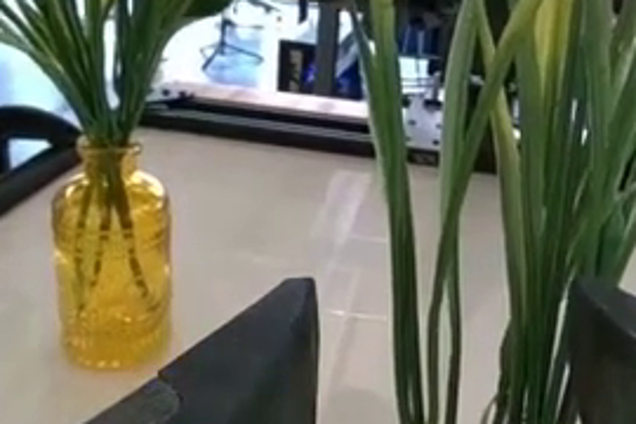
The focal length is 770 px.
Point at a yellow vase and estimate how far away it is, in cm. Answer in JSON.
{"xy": [111, 213], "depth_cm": 41.0}
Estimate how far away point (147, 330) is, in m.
0.44
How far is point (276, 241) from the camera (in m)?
0.59
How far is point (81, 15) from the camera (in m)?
0.34
